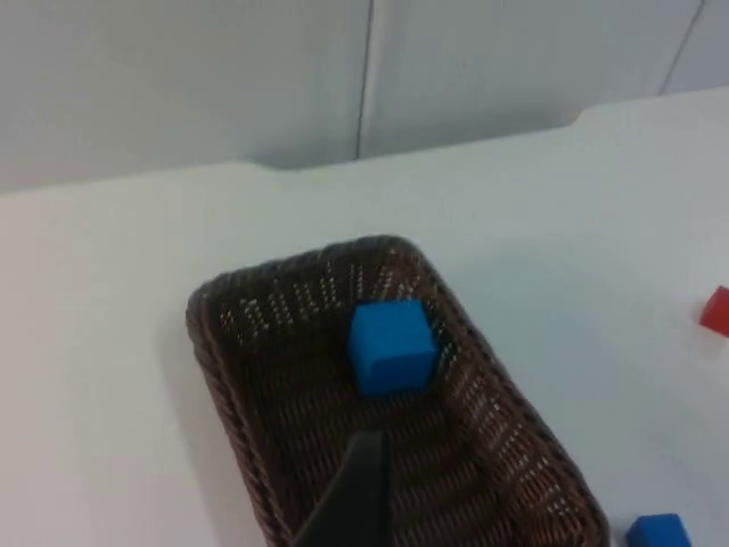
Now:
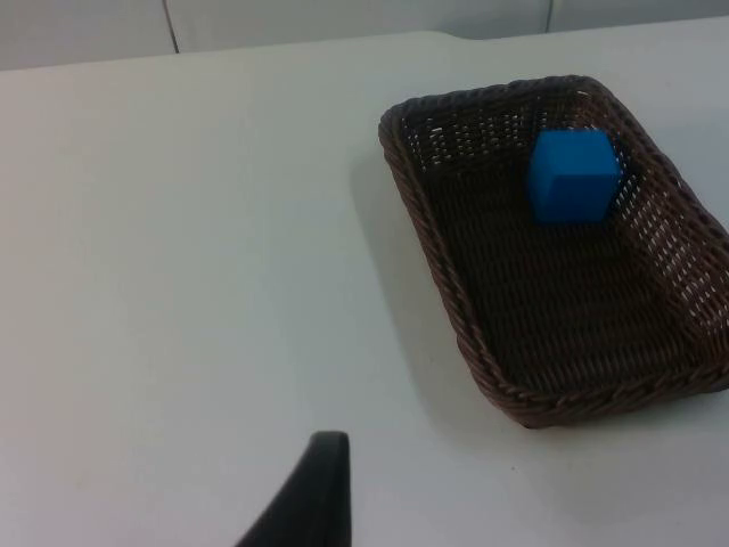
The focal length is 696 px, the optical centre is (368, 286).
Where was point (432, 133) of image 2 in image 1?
[246, 307]
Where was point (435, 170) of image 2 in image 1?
[253, 341]
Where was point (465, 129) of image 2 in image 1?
[281, 297]
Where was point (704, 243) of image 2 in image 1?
[519, 426]
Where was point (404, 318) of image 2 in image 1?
[228, 532]
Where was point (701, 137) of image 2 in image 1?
[509, 274]
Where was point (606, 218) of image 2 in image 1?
[428, 383]
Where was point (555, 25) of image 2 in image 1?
[366, 148]
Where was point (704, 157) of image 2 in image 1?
[514, 298]
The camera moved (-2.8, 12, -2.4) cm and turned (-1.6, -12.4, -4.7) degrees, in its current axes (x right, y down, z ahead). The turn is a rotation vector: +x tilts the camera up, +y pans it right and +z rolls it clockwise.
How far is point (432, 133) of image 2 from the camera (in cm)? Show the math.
In image 1: (246, 307)
Lens distortion: small
With the camera's turn undone = (246, 307) rotated by (1.6, 12.4, 4.7) degrees = (397, 284)
Shift in y = 284 - 133 = 151 px
Pixels from centre = 284 - 286 = -2 px
Depth = (focal length * move down - pixels from centre * move ahead) / shift = (696 * 12 - (-2) * (-2.4)) / 151 = (8352 - 4.8) / 151 = 8347.2 / 151 = 55.3 cm
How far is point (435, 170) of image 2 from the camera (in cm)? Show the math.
In image 1: (253, 341)
Lens distortion: small
With the camera's turn undone = (253, 341) rotated by (1.6, 12.4, 4.7) degrees = (401, 318)
Shift in y = 318 - 170 = 148 px
Pixels from centre = 318 - 286 = 32 px
Depth = (focal length * move down - pixels from centre * move ahead) / shift = (696 * 12 - 32 * (-2.4)) / 148 = (8352 - (-76.8)) / 148 = 8428.8 / 148 = 57.0 cm
